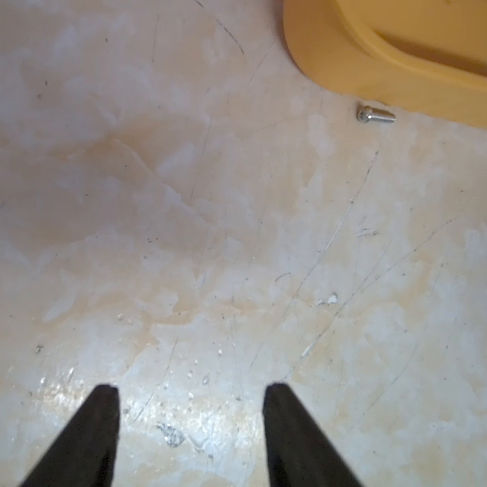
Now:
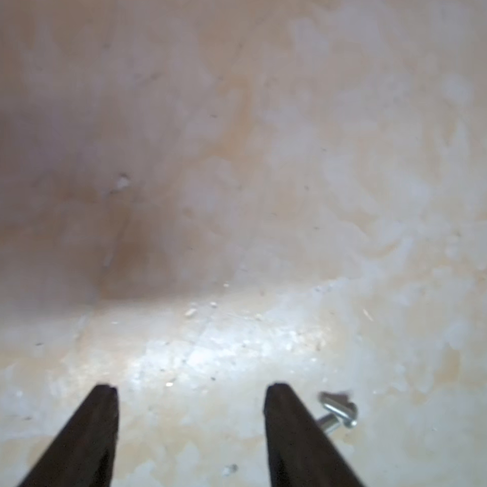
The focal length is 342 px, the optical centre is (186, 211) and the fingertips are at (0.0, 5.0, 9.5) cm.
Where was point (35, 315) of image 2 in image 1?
[243, 376]
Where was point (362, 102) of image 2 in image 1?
out of view
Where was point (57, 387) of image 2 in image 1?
[239, 438]
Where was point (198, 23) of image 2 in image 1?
[412, 209]
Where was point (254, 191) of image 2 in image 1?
[413, 336]
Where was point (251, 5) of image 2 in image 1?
[446, 209]
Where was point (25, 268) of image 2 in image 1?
[249, 338]
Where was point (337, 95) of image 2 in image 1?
[482, 289]
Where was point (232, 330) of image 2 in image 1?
[370, 436]
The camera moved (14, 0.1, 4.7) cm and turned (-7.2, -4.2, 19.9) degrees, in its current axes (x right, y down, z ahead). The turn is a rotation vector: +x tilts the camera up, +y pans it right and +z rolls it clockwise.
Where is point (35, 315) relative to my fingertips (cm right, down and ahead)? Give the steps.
Match in image 1: (243, 376)
Lens distortion: small
Corrected for the turn = (243, 376) rotated by (7.2, 4.2, -19.9) degrees = (310, 297)
Disparity in x = 310 - 35 = 275 px
Pixels from centre = 310 - 186 = 124 px
Depth = (focal length · move right - pixels from centre · move ahead) / disparity = (342 · 14 - 124 · 4.7) / 275 = (4788 - 582.8) / 275 = 4205.2 / 275 = 15.3 cm
Right of the camera ≈ -6.8 cm
Down from the camera ≈ 4.4 cm
Offset = (right, down, depth) - fingertips = (-6.8, 4.4, 15.3) - (0.0, 5.0, 9.5) = (-6.8, -0.6, 5.8) cm
Would closing now pinch that exact spot? no
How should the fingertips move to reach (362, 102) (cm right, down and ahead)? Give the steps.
Match in image 1: out of view, so can't triangulate
Estimated depth ≈ 16.7 cm
Right of the camera ≈ 8.6 cm
Down from the camera ≈ -5.0 cm
Offset = (right, down, depth) - fingertips = (8.6, -5.0, 16.7) - (0.0, 5.0, 9.5) = (8.6, -10.0, 7.2) cm
Would closing now pinch that exact spot? no
